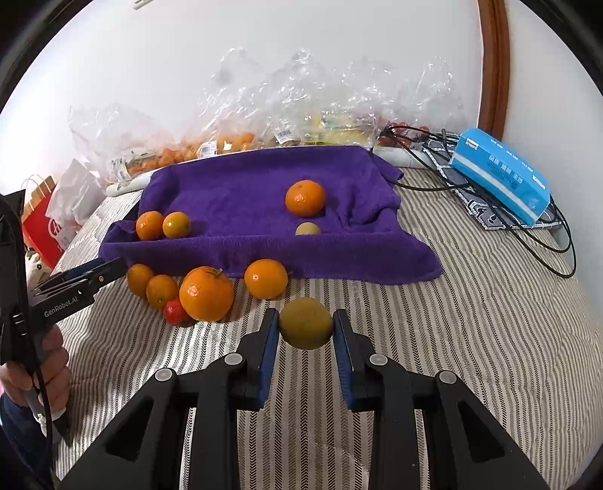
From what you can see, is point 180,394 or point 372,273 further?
point 372,273

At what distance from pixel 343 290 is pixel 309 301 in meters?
0.08

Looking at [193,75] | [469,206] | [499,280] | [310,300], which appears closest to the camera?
[310,300]

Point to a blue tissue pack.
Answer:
[501,175]

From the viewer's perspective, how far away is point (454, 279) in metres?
0.18

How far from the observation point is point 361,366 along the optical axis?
75mm

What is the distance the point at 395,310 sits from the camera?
169 mm

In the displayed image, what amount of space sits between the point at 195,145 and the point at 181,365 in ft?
1.45

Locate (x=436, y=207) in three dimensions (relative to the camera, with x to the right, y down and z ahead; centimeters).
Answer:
(16.6, -6.3, 25.7)

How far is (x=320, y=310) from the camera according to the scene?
4.14 inches

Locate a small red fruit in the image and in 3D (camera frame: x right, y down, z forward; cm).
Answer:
[174,311], at (-10.5, 4.3, 16.1)

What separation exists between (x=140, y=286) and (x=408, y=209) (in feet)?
1.00

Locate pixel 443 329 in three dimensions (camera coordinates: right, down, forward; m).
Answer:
(0.107, 0.056, 0.152)

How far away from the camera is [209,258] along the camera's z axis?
0.19 metres

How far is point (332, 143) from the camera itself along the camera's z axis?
31.8 centimetres

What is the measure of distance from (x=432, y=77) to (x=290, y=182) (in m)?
0.36

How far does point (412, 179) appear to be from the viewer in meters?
0.31

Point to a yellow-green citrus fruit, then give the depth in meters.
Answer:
(305,322), 0.100 meters

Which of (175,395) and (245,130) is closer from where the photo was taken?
(175,395)

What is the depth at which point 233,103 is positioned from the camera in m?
0.37

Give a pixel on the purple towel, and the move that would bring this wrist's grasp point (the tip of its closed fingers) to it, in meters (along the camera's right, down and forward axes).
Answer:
(245,188), offset (-0.086, -0.133, 0.180)

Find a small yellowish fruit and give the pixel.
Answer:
[307,228]
